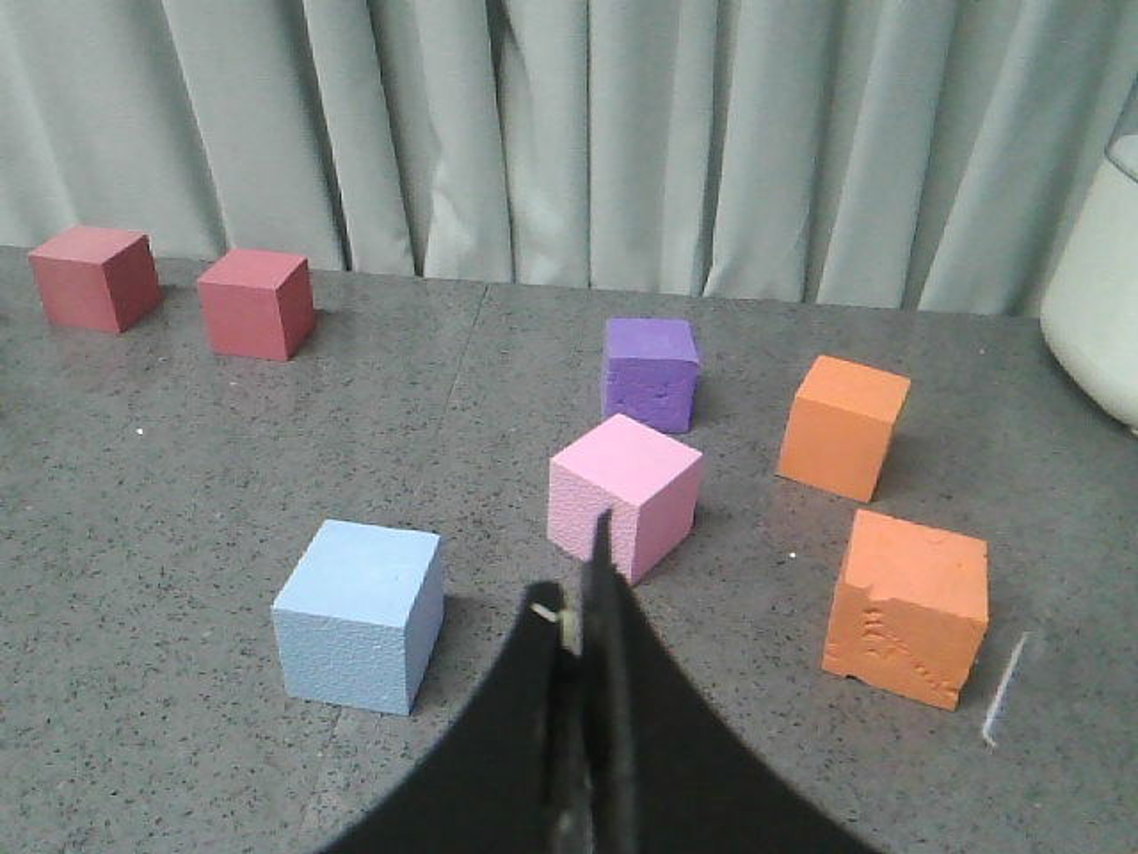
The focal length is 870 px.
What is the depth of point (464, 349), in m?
0.685
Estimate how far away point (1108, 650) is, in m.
0.457
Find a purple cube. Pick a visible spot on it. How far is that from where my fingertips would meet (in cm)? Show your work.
Where the fingertips would meet: at (586, 646), depth ≈ 11.7 cm
Purple cube: at (649, 351), depth ≈ 58.0 cm
Forward = object depth − fingertip depth = 58.0 − 11.7 = 46.3 cm
Right of the fingertips ≈ 5.4 cm
Down from the fingertips ≈ -6.8 cm
Distance = √(forward² + right² + down²) = √(46.3² + 5.4² + (-6.8)²) = 47.1 cm
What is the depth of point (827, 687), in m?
0.429
